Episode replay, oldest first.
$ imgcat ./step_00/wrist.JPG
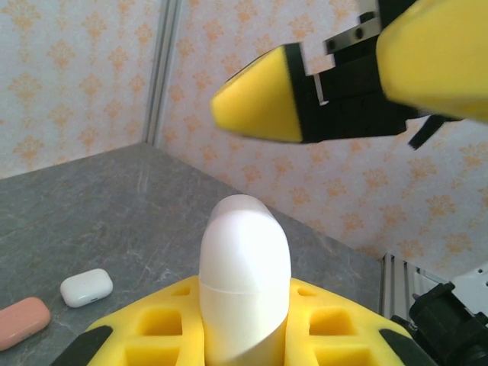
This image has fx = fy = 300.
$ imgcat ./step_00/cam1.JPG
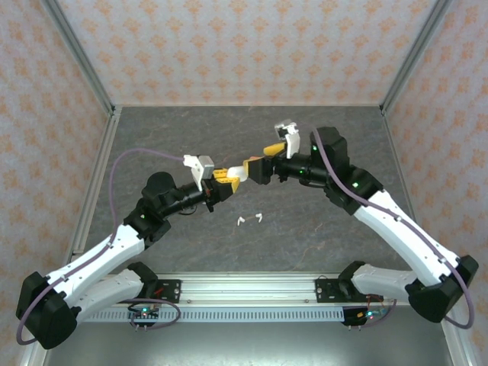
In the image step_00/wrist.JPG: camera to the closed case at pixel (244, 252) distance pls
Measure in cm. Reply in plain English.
Close to 6.3cm.
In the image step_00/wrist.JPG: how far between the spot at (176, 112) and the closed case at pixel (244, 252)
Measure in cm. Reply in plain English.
Somewhere around 84.5cm.
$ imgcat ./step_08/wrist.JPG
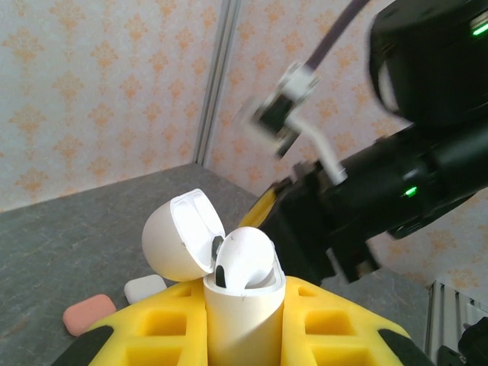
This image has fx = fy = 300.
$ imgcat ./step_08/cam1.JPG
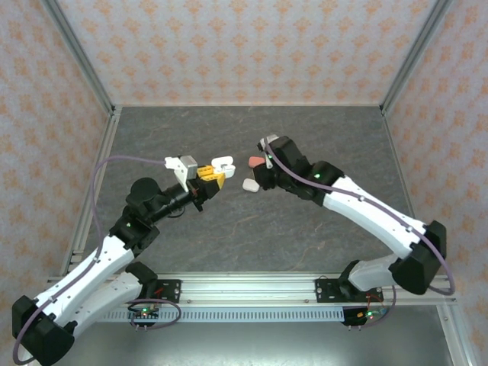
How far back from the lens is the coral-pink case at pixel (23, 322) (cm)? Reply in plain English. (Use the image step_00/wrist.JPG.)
Close to 33.0cm.
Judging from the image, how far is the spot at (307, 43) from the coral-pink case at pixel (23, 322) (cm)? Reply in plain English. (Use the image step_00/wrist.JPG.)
It's about 68.6cm.
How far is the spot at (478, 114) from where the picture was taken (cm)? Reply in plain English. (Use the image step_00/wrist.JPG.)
The spot at (478, 114) sits about 8.1cm away.
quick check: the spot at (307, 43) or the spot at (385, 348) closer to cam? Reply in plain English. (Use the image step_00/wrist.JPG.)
Going with the spot at (385, 348).
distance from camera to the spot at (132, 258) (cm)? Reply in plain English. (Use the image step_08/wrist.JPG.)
Roughly 51.7cm.
